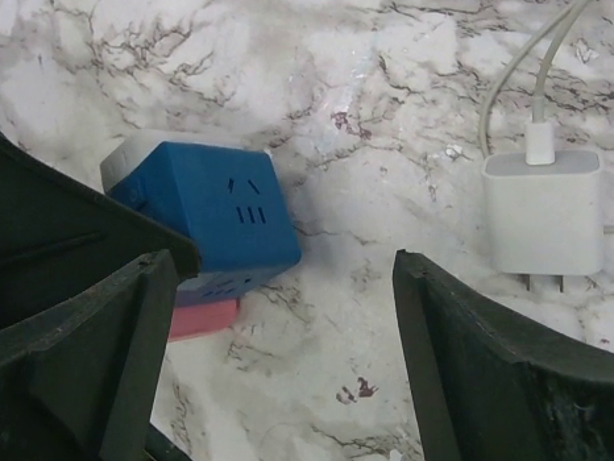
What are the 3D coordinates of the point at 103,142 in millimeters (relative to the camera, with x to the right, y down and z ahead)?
(-138, -59, 345)

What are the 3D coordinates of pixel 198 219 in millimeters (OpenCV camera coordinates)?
(-45, -5, 212)

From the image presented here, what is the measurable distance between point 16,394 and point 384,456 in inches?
8.37

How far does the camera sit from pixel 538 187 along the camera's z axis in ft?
0.614

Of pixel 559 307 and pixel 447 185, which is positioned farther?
pixel 447 185

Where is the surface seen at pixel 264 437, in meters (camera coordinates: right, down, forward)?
(-0.023, 0.110, 0.281)

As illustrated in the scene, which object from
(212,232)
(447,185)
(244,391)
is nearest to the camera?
(212,232)

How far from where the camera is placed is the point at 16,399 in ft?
0.238

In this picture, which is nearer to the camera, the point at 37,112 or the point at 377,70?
the point at 377,70

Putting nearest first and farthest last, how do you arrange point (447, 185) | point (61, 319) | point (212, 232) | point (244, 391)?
point (61, 319) < point (212, 232) < point (447, 185) < point (244, 391)

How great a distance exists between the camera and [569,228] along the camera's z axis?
7.46 inches

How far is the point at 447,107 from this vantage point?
0.802 feet

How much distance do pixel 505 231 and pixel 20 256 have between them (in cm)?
17.1

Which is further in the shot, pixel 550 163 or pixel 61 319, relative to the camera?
pixel 550 163

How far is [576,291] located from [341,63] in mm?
157

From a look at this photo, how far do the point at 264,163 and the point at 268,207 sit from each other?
24mm

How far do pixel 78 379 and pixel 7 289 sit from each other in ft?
0.291

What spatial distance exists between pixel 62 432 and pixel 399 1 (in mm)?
244

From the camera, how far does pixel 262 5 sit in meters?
0.293

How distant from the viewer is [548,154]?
190mm

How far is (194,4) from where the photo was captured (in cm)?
31.6

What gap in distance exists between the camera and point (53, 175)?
0.162m

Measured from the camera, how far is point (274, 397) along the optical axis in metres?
0.279
